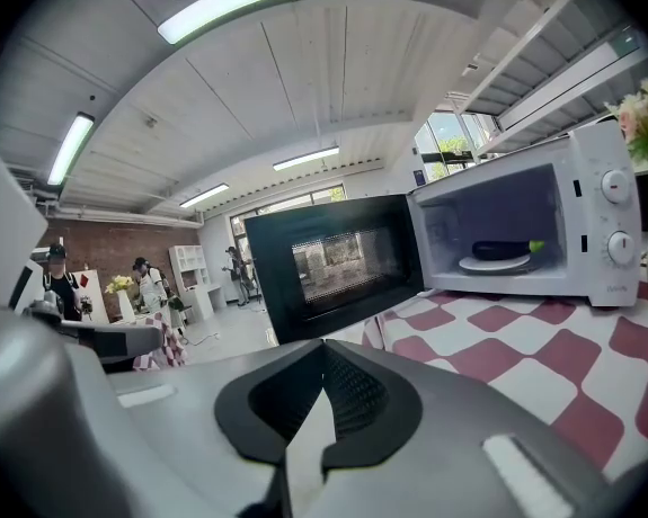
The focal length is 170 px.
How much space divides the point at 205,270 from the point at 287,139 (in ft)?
12.847

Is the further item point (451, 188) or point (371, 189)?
point (371, 189)

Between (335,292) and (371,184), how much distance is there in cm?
423.8

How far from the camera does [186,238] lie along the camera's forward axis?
3.900 m

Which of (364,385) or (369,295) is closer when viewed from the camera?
(364,385)

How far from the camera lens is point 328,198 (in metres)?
4.087

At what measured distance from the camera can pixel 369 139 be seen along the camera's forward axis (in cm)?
290.7

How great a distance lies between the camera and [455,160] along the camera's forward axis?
3.369 meters

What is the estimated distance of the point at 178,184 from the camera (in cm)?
257.1

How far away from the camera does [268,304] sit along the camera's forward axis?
0.272m

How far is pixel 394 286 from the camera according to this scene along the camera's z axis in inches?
13.65

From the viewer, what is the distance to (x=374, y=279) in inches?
13.33

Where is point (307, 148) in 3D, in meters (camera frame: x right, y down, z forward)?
(-0.319, -2.057, 2.821)

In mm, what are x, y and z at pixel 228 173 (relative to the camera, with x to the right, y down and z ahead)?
(-1843, -1633, 2830)

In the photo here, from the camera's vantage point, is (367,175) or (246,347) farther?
(367,175)

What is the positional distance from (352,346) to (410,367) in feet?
0.123

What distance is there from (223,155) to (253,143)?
0.565 m

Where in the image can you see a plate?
(498, 264)
